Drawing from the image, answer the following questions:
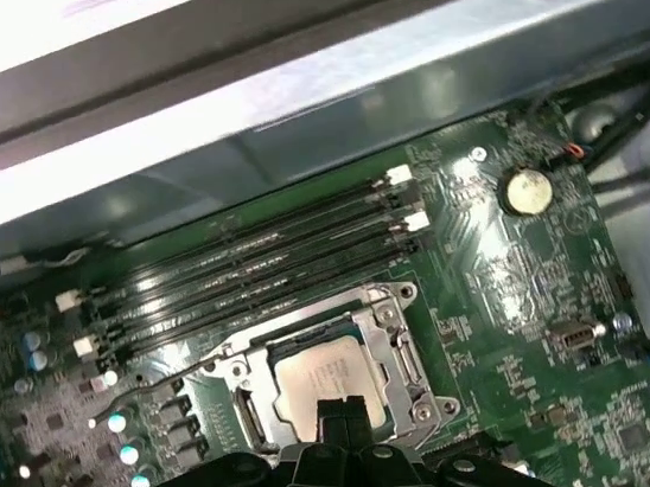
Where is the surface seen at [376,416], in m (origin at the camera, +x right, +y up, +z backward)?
(0.022, -0.075, -0.205)

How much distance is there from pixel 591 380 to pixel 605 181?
0.095 metres

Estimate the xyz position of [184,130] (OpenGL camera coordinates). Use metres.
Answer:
(-0.018, 0.015, -0.061)

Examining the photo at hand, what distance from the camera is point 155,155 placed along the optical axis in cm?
6.1

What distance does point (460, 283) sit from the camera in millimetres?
213

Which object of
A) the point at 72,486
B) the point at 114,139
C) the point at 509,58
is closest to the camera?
the point at 114,139

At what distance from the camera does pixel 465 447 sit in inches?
8.24

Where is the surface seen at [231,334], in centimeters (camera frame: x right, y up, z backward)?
(-4.2, -4.1, -21.0)

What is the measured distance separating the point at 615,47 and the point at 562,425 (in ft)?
0.531

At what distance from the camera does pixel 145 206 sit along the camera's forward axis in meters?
0.153

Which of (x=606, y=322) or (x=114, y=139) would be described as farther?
(x=606, y=322)

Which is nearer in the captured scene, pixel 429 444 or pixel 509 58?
pixel 509 58

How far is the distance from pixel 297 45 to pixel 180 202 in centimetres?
11.5

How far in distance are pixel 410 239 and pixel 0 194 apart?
165mm

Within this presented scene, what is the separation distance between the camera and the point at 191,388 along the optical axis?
0.210 meters

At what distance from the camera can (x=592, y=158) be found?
225 millimetres

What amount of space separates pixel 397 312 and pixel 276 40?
0.532 feet

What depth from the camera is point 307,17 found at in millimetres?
60

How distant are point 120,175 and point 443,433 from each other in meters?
0.197

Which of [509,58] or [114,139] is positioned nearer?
[114,139]

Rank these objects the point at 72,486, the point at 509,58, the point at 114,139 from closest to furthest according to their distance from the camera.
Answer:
the point at 114,139 → the point at 509,58 → the point at 72,486

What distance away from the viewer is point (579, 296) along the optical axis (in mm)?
215

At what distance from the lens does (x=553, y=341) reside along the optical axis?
215mm
